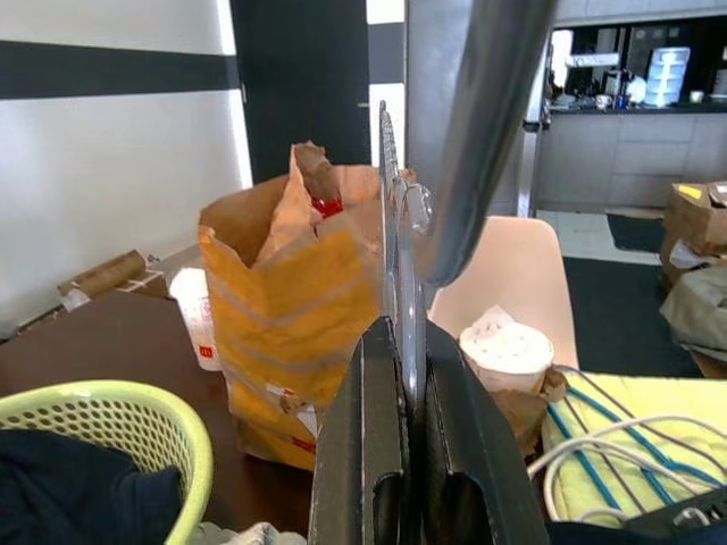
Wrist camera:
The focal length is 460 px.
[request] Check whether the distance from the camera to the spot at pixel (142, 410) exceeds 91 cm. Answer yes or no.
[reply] no
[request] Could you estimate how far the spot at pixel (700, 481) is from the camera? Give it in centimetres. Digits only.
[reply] 36.9
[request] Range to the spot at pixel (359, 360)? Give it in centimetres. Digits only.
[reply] 8.2
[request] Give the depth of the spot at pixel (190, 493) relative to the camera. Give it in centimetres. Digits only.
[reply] 32.1
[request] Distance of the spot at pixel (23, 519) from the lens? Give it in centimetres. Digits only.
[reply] 35.5
